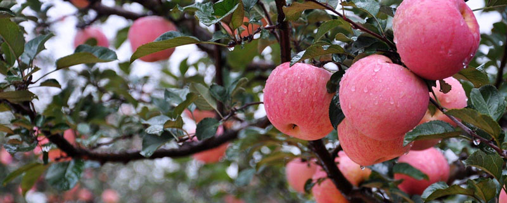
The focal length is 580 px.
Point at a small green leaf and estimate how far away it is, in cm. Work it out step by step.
Pixel: (166, 44)
Edge pixels: (132, 55), (225, 45)
Size in pixels = √((225 - 132)² + (55 - 45)²) = 94 px
Physical size ≈ 9.6 cm
Distance from the camera = focal length · physical size / size in pixels = 580 · 9.6 / 94 = 59.2 cm
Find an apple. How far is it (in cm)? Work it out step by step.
Pixel: (382, 98)
Edge pixels: (343, 77), (421, 118)
Size in pixels = √((421 - 343)² + (118 - 77)²) = 88 px
Physical size ≈ 7.8 cm
Distance from the camera = focal length · physical size / size in pixels = 580 · 7.8 / 88 = 51.4 cm
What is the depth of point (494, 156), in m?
0.55
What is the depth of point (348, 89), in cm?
51.7
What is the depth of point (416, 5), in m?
0.51
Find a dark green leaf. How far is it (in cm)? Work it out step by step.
Pixel: (87, 56)
Edge pixels: (56, 61), (115, 52)
Size in pixels = √((115 - 56)² + (61 - 52)²) = 60 px
Physical size ≈ 7.3 cm
Distance from the camera = focal length · physical size / size in pixels = 580 · 7.3 / 60 = 70.6 cm
